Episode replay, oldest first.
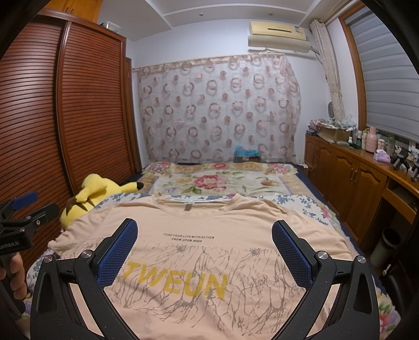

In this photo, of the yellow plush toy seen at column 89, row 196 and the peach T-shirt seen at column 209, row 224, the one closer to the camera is the peach T-shirt.
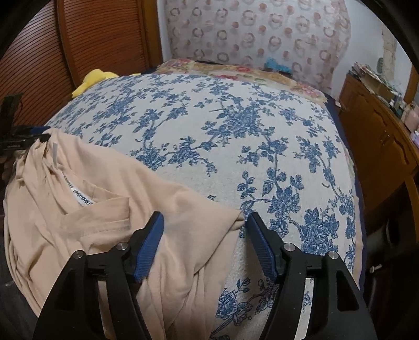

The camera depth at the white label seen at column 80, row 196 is 12cm.
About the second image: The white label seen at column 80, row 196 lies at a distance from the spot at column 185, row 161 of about 11cm.
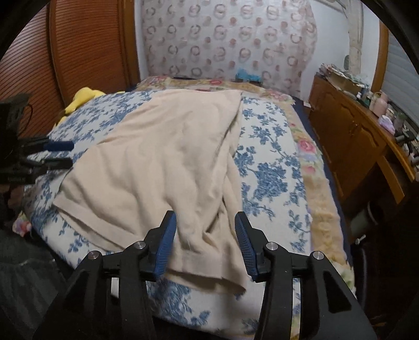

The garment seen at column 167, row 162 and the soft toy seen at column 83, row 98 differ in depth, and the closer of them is the garment.
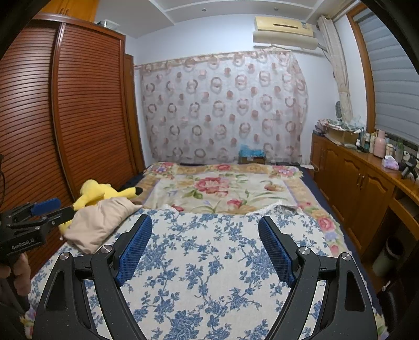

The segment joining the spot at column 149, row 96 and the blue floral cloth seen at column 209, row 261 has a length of 234cm.
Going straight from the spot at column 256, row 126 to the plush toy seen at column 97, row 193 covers 190cm.
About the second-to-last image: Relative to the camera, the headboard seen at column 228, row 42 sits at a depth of 150cm.
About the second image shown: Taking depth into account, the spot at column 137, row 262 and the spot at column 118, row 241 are 4cm apart.
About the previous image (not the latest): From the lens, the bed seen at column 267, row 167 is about 22cm away.
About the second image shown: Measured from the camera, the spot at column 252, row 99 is 24cm away.
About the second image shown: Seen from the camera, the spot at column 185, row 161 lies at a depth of 16cm.
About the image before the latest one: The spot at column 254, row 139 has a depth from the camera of 27cm.
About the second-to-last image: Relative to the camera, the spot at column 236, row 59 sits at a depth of 165cm.
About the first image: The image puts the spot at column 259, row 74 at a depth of 175cm.
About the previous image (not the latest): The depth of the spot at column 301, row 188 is 19cm.
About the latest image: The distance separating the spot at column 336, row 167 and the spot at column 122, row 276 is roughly 182cm.
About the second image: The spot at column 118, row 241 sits 9cm from the camera.
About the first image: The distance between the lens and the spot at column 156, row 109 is 215cm.
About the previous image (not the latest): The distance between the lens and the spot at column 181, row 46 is 164cm.
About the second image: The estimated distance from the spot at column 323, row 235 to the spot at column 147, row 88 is 38cm.
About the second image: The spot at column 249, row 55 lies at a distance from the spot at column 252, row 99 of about 189cm.
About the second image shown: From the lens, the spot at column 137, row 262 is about 6cm away.
